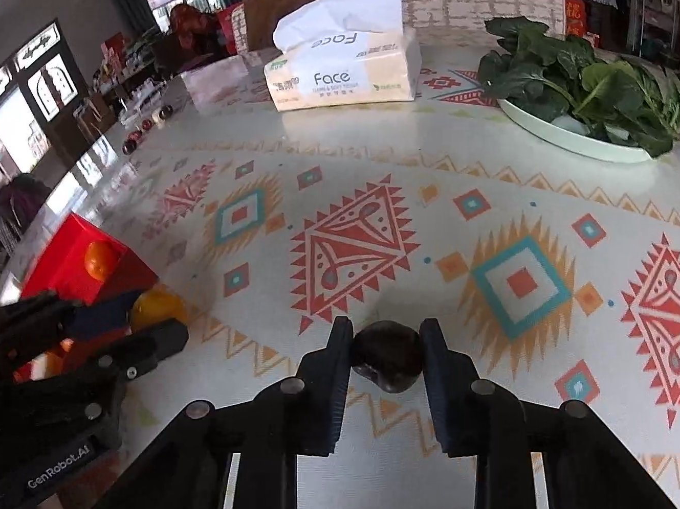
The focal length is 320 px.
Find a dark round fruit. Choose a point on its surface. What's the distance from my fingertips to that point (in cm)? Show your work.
Where the fingertips would meet: pixel (385, 332), depth ≈ 12.9 cm
Dark round fruit: pixel (387, 355), depth ≈ 10.4 cm
Forward = object depth − fingertip depth = 10.4 − 12.9 = -2.5 cm
Right of the fingertips ≈ 0.1 cm
Down from the fingertips ≈ 0.1 cm
Total distance = √(forward² + right² + down²) = √((-2.5)² + 0.1² + 0.1²) = 2.5 cm
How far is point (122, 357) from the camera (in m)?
0.091
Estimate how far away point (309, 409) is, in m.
0.071
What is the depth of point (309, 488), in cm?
9.6
